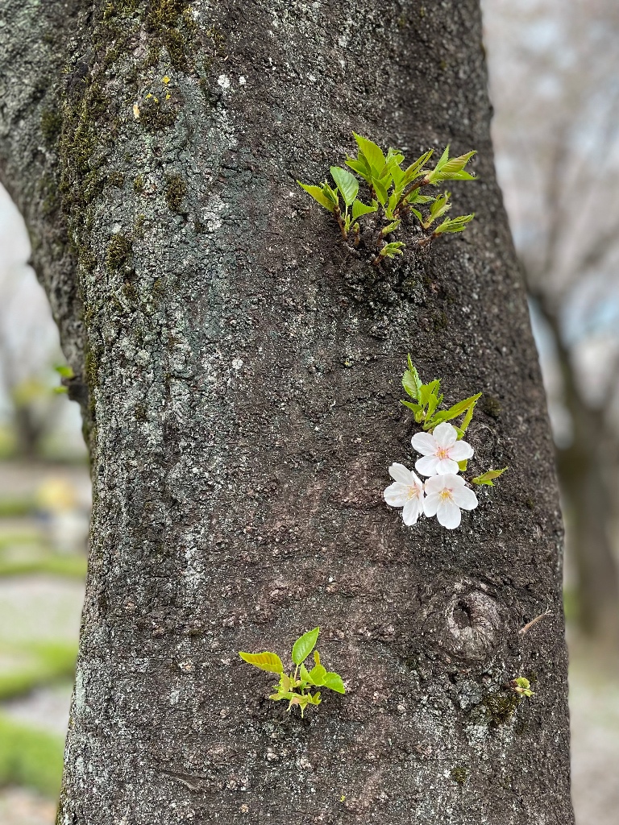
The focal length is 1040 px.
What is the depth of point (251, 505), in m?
0.57
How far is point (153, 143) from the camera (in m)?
0.59
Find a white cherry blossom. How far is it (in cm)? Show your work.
Pixel: (405, 493)
Endpoints: (396, 464), (413, 523)
Span in the image = sqrt((413 - 396)^2 + (523 - 464)^2) = 61 px
Actual span ≈ 3.4 cm
Distance from the camera = focal length * actual span / span in the image = 1040 * 3.4 / 61 = 58.0 cm
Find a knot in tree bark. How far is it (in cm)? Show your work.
Pixel: (464, 622)
Endpoints: (442, 588), (488, 656)
Span in the image = sqrt((488 - 442)^2 + (656 - 588)^2) = 82 px
Actual span ≈ 4.6 cm
Distance from the camera = focal length * actual span / span in the image = 1040 * 4.6 / 82 = 58.3 cm
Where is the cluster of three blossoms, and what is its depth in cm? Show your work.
Pixel: (438, 480)
Endpoints: (415, 523), (450, 424)
Span in the image = sqrt((450 - 415)^2 + (523 - 424)^2) = 105 px
Actual span ≈ 5.8 cm
Distance from the camera = focal length * actual span / span in the image = 1040 * 5.8 / 105 = 57.4 cm
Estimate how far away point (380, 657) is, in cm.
56.8
